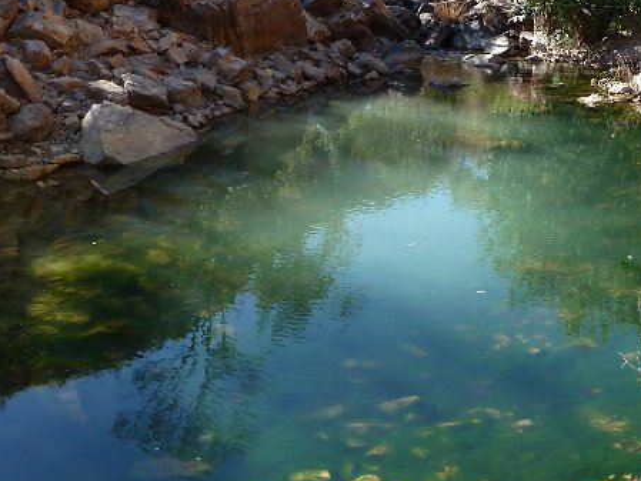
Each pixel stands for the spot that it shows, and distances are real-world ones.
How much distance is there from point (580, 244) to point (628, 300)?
169cm

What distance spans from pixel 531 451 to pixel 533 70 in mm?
16150

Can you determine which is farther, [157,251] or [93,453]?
[157,251]

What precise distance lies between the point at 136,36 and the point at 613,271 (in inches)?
418

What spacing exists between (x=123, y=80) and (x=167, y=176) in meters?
3.03

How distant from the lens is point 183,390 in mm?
7239

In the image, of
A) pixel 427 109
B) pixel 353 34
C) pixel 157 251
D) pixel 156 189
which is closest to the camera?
pixel 157 251

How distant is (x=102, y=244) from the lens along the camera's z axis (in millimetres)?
10199

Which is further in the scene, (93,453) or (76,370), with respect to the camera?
(76,370)

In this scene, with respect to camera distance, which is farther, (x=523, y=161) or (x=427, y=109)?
(x=427, y=109)

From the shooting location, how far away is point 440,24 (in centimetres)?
2409

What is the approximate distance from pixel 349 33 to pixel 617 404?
53.3ft

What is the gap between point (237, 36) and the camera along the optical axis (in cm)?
1814

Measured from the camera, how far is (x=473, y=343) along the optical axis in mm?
7683

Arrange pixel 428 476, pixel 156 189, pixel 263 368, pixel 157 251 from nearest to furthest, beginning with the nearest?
pixel 428 476, pixel 263 368, pixel 157 251, pixel 156 189

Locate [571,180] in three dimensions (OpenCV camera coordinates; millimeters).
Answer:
(3568, -852, 12569)

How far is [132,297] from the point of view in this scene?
8.90 meters

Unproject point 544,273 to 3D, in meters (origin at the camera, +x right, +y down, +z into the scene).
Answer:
(2.33, 0.34, 9.24)

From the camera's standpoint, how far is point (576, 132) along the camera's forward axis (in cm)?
1509

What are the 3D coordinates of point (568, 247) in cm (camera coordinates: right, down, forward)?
(280, 8, 999)

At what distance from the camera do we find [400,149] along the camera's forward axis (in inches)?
575

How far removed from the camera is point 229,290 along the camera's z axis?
30.0 ft

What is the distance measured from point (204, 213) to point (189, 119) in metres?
4.20
